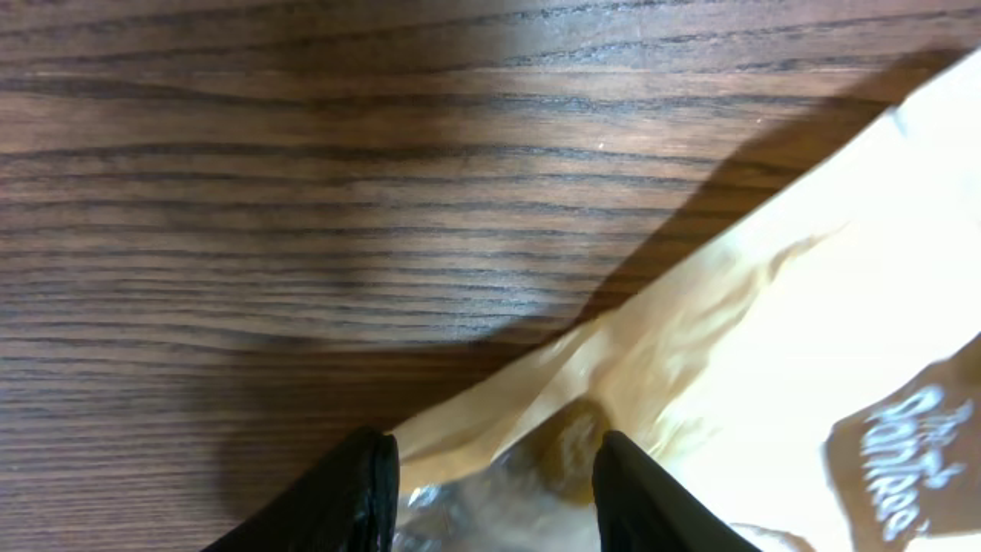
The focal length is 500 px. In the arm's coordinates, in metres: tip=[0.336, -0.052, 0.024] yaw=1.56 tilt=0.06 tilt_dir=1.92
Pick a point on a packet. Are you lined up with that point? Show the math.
Packet: at (782, 368)
Going straight down, the gripper lands at: (482, 356)
Gap right in the picture ≈ 0.073 m
Gap up in the picture ≈ 0.001 m
Picture right, in the arm's axes = (cos(yaw), sin(yaw)) = (cos(1.56), sin(1.56)) = (0.011, 1.000)
Picture up, in the arm's axes = (-sin(yaw), cos(yaw)) = (-1.000, 0.011)
Move = gap right × picture right + gap up × picture up = 0.073 × (0.011, 1.000) + 0.001 × (-1.000, 0.011) = (0.000, 0.073) m
New position = tip + move = (0.336, -0.052) + (0.000, 0.073) = (0.336, 0.021) m
Length of the move = √(0.000² + 0.073²) = 0.073 m
Lined up (within 0.02 m)? 0.073 ≥ 0.02, so no
